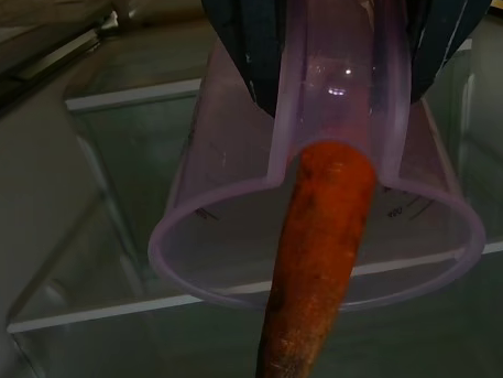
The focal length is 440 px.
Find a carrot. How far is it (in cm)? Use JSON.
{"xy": [331, 198], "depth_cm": 9.0}
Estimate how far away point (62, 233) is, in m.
0.405
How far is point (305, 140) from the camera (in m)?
0.084
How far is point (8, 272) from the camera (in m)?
0.329
